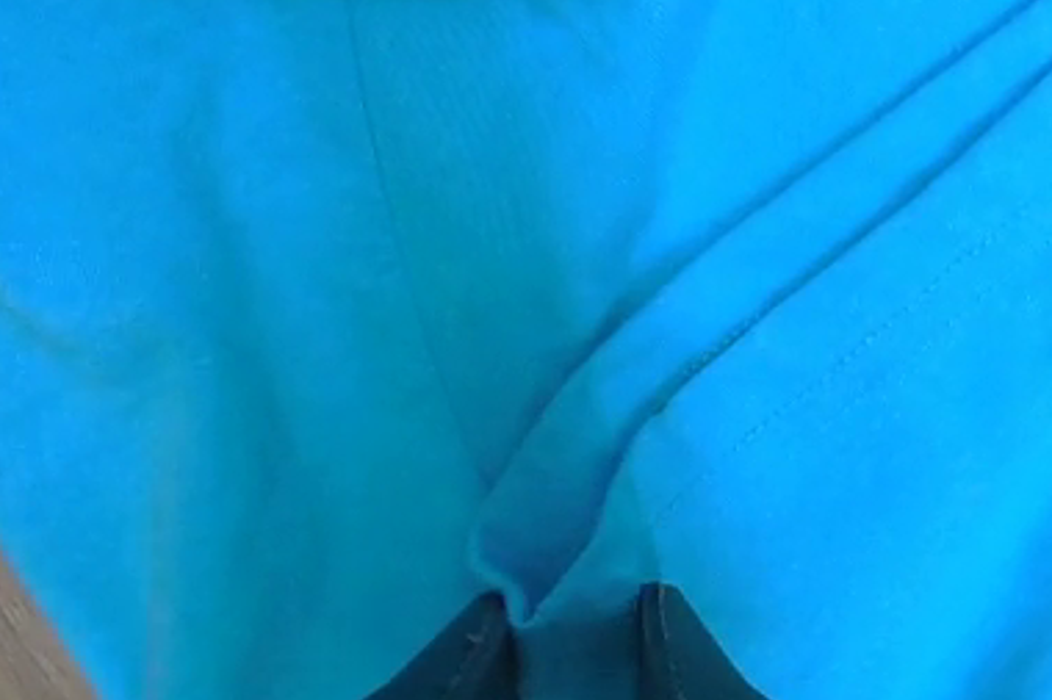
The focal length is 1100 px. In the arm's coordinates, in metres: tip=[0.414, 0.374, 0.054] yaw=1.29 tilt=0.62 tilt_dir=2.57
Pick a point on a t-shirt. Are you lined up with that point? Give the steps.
T-shirt: at (917, 233)
Spot straight below the gripper: (578, 611)
Offset right in the picture ≈ 0.046 m
Offset up in the picture ≈ 0.049 m
Picture right, in the arm's axes = (cos(yaw), sin(yaw)) = (cos(1.29), sin(1.29)) = (0.277, 0.961)
Picture up, in the arm's axes = (-sin(yaw), cos(yaw)) = (-0.961, 0.277)
Move = offset right * picture right + offset up * picture up = 0.046 * (0.277, 0.961) + 0.049 * (-0.961, 0.277) = (-0.034, 0.058) m
Goal = tip + move = (0.414, 0.374) + (-0.034, 0.058) = (0.380, 0.432) m
Distance to move = sqrt((-0.034)^2 + 0.058^2) = 0.067 m
Lined up (within 0.02 m)? 0.067 >= 0.02, so no
